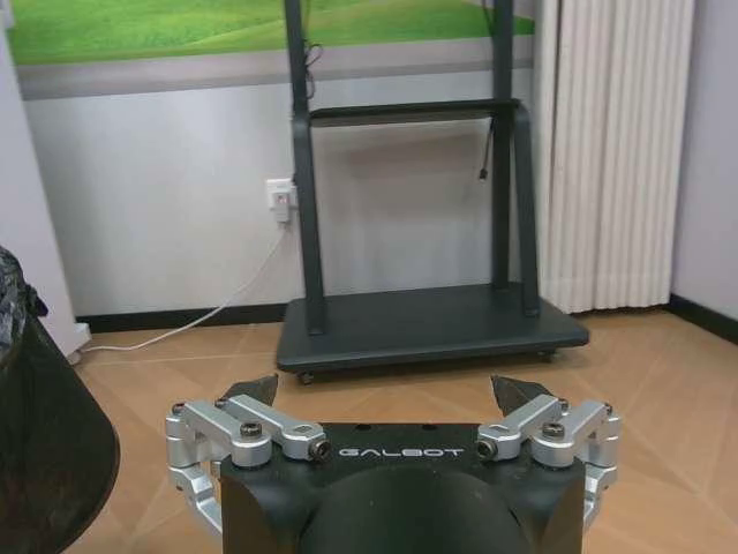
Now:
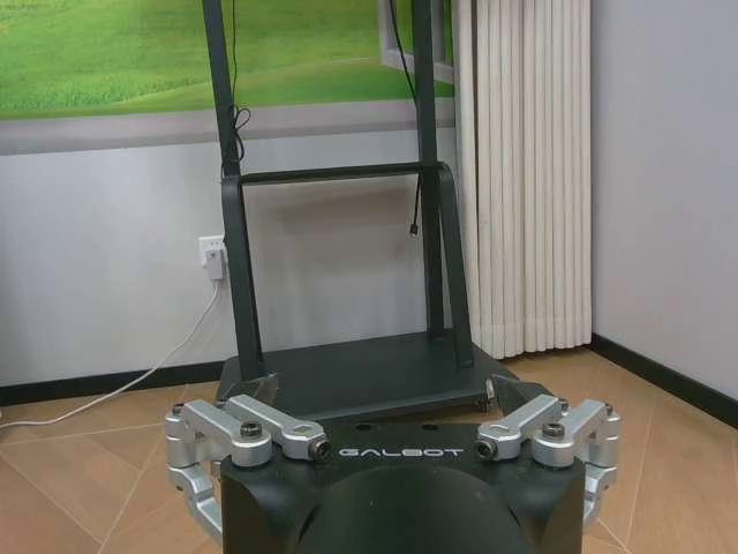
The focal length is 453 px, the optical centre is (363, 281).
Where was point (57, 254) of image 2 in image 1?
[136, 193]
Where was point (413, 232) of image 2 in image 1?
[482, 177]
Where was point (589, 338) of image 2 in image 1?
[667, 298]
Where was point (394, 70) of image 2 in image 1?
[472, 6]
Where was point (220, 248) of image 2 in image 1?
[287, 191]
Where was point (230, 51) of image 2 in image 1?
out of view
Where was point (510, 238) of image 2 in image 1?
[587, 187]
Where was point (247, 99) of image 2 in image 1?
[319, 37]
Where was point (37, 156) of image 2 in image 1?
[119, 96]
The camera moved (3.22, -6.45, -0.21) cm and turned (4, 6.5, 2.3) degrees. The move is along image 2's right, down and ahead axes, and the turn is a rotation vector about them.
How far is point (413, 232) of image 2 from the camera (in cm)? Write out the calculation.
In image 1: (482, 177)
Lens distortion: small
With the camera's turn undone = (482, 177) rotated by (-4, -6.5, -2.3) degrees = (424, 208)
Shift in y = 208 − 232 = -24 px
Pixels from centre = 208 − 281 = -73 px
Depth = (focal length × move down − pixels from centre × move ahead) ÷ shift = (453 × (-6.45) − (-73) × (-0.21)) ÷ (-24) = (-2921.85 − 15.33) ÷ (-24) = -2937.18 ÷ (-24) = 122.4 cm
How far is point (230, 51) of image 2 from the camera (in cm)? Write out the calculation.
In image 1: out of view, so can't triangulate
Depth by eye ≈ 119.5 cm
